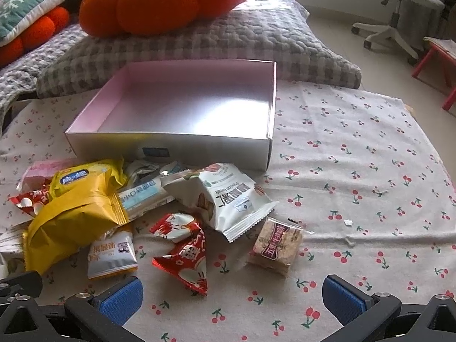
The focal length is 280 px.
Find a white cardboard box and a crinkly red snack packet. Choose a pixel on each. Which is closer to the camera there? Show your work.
White cardboard box: at (202, 112), depth ≈ 37.2 cm
Crinkly red snack packet: at (186, 261), depth ≈ 21.6 cm
Comparison: 21.6 < 37.2
Closer to the camera: crinkly red snack packet
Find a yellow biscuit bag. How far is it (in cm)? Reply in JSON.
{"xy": [77, 217], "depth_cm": 20.8}
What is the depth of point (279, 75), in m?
0.427
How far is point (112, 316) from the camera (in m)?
0.096
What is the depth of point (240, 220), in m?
0.234
